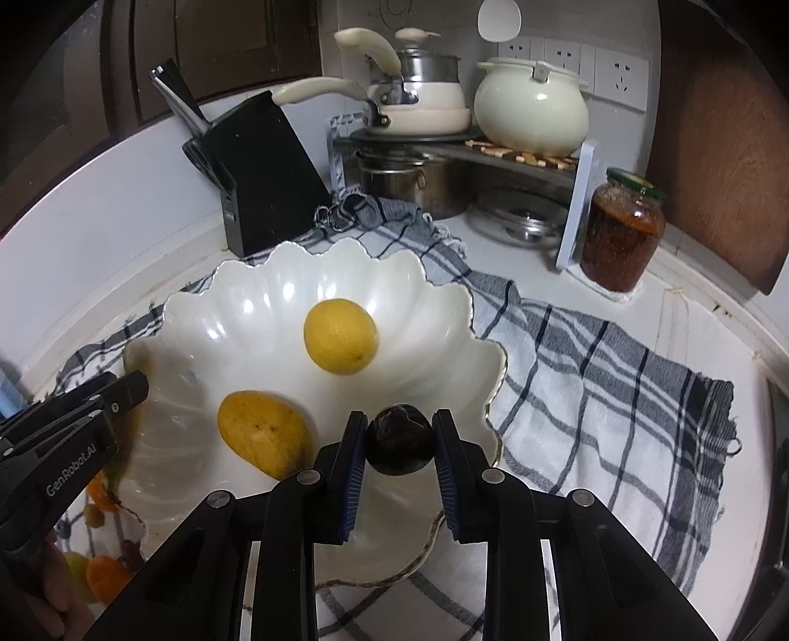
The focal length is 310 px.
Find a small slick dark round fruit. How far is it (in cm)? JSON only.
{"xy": [398, 440], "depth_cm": 10.6}
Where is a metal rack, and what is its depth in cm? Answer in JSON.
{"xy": [518, 165], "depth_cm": 28.3}
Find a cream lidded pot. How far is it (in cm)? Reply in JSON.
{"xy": [533, 111], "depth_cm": 25.9}
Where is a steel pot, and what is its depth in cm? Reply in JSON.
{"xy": [409, 182], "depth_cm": 40.2}
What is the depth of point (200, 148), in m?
0.253
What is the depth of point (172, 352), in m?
0.217
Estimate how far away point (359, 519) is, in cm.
15.5
